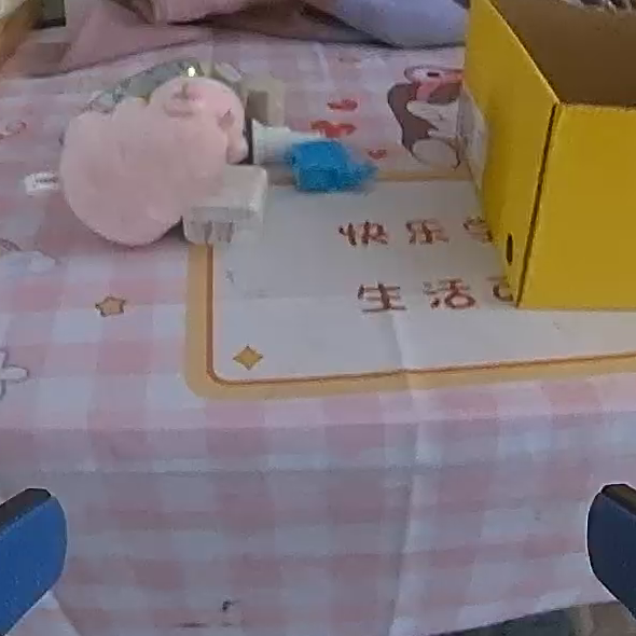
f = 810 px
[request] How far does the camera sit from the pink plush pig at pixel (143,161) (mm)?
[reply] 424
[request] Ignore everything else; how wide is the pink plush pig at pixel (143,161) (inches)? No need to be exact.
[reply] 3
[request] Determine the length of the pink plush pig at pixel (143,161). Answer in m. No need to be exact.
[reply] 0.11
